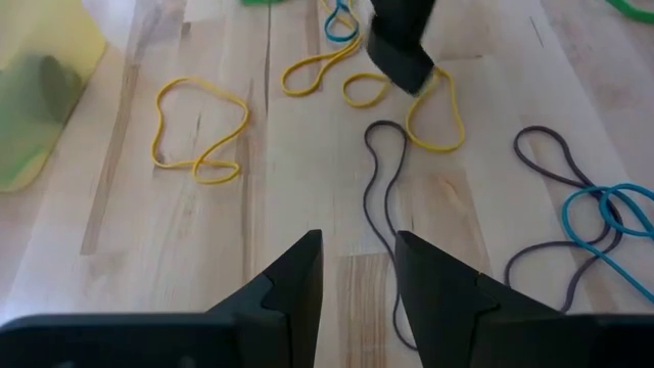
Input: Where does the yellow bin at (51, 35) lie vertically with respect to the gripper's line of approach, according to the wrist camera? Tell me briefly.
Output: Offset is 80 millimetres up.
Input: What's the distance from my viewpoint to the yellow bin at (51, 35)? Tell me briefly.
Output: It's about 262 millimetres away.
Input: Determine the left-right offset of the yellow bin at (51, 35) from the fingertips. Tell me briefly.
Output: That's 234 millimetres left.
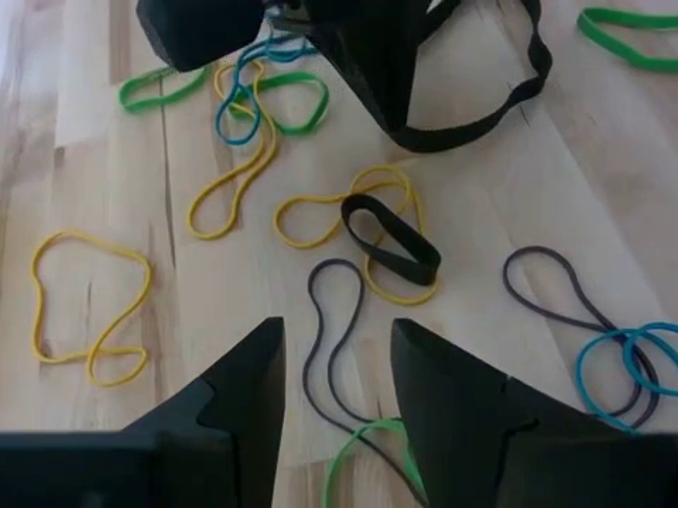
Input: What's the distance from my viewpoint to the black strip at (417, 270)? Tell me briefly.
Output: It's about 212 millimetres away.
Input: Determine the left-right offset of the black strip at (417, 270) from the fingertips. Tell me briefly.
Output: That's 45 millimetres right.
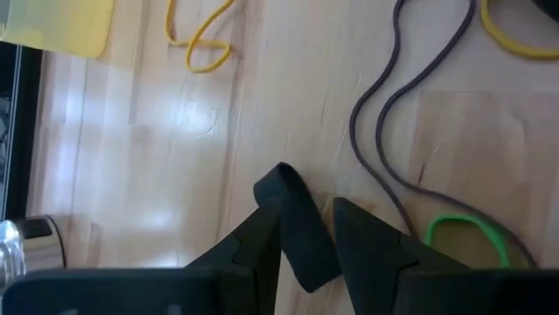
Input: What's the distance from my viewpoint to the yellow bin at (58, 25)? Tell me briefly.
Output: It's about 228 millimetres away.
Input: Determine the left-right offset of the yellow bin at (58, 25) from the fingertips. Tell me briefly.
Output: That's 193 millimetres left.
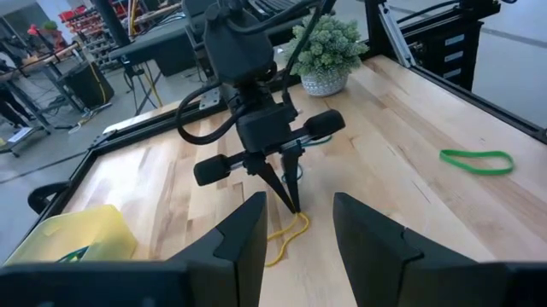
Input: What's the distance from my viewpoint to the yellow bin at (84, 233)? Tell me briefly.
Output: It's about 389 millimetres away.
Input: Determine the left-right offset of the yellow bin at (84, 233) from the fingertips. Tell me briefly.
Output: That's 283 millimetres left.
